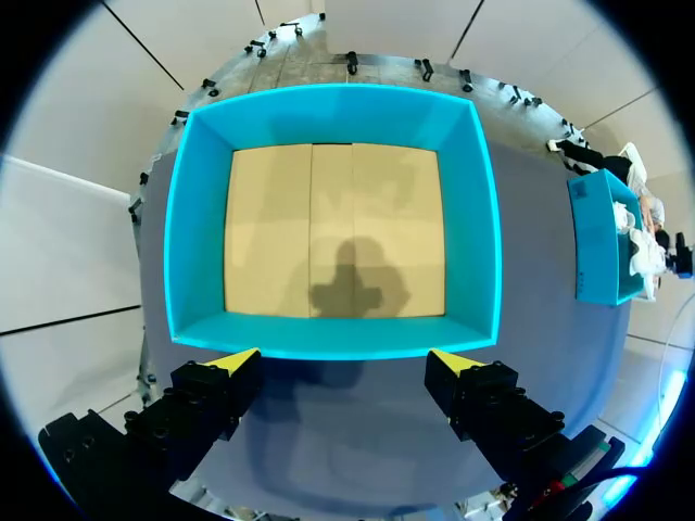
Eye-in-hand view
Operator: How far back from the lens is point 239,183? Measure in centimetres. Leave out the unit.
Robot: 33.9
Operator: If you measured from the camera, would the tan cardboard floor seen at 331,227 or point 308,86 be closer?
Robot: point 308,86
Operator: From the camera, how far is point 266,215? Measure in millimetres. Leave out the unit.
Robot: 340
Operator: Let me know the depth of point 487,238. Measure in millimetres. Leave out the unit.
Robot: 223
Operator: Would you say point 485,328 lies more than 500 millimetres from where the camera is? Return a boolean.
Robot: False
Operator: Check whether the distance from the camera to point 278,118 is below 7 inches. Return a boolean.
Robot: False
